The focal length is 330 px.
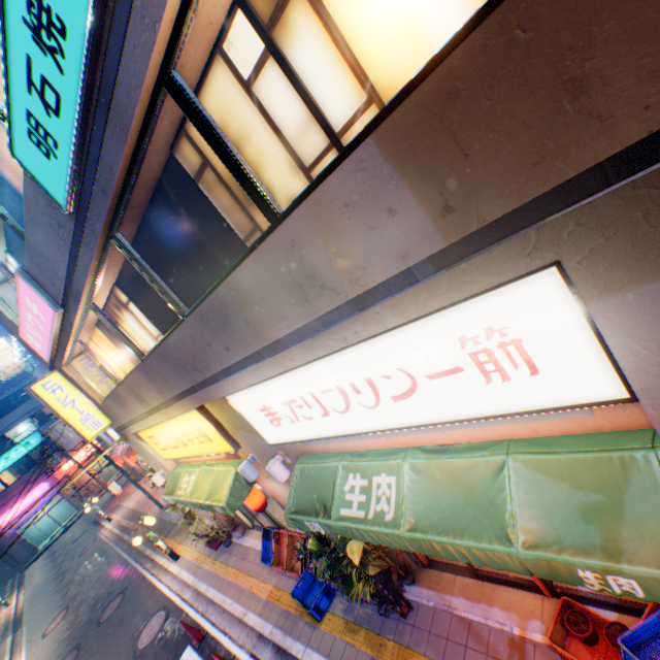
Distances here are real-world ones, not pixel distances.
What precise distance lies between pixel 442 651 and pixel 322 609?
2.97m

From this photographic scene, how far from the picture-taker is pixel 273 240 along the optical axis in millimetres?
3191

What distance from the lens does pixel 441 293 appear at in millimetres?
2652

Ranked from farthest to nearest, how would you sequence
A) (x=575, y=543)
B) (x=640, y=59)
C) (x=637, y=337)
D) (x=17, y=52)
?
(x=17, y=52) > (x=575, y=543) > (x=637, y=337) > (x=640, y=59)

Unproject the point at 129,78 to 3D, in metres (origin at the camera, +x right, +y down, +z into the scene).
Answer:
(-1.77, -2.22, 2.92)

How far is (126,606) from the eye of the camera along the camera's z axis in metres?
13.7

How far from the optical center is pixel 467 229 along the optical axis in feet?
7.48

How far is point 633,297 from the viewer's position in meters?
2.04

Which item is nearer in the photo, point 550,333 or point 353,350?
point 550,333

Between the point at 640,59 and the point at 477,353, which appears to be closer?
the point at 640,59

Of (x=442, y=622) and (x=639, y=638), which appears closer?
(x=639, y=638)

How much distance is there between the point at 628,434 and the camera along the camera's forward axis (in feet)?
9.24

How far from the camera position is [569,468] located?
2.98 metres

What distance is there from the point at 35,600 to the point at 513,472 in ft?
108

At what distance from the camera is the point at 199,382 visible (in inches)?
235

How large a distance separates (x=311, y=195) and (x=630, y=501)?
3533mm

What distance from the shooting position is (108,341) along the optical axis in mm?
8906

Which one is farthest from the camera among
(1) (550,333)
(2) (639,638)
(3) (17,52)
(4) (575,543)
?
(2) (639,638)

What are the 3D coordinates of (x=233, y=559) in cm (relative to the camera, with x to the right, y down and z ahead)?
(-328, 781, 1123)

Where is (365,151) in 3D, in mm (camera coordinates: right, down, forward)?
(249, -1252, 2309)

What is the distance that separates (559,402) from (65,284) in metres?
8.07

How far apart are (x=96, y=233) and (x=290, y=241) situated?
343cm

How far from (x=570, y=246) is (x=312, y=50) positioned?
2.46m
